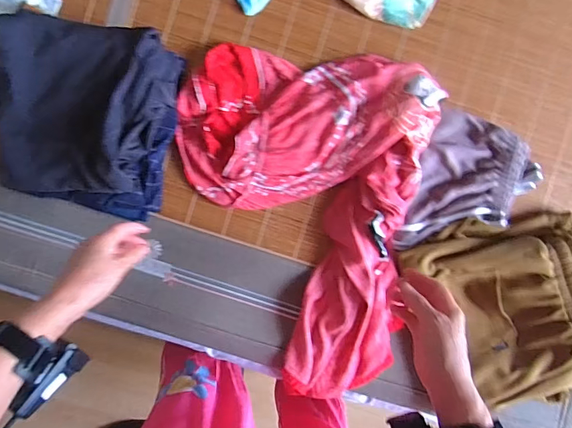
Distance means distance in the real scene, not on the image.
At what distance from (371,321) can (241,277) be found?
0.21 metres

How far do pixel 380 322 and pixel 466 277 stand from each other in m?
0.15

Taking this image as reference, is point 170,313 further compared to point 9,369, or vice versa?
point 170,313

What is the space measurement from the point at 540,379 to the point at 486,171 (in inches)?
12.94

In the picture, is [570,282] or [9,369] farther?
[570,282]

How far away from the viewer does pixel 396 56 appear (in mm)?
650

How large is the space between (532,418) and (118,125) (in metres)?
0.77

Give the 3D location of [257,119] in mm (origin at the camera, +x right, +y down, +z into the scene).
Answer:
(-43, -141, 615)

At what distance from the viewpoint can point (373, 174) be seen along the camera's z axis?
0.60 metres

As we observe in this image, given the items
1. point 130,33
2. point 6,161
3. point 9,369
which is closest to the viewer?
point 9,369

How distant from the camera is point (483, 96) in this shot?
64.2 cm

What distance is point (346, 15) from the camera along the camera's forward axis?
2.082ft

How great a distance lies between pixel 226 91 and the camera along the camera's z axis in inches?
25.13

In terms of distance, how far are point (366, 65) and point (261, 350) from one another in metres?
0.47

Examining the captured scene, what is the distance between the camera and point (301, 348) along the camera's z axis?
25.10 inches

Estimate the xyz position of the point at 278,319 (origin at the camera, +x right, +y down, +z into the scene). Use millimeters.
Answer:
(-11, 163, 646)

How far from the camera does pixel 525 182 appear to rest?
0.63 metres

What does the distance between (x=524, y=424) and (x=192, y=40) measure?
0.80 m

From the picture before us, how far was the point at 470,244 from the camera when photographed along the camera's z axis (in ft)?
2.01

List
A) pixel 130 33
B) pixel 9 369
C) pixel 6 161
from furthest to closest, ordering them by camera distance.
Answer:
1. pixel 6 161
2. pixel 130 33
3. pixel 9 369

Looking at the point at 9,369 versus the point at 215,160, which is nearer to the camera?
the point at 9,369

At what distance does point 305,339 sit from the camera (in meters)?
0.63

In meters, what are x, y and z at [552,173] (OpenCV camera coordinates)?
(0.431, -0.066, 0.657)
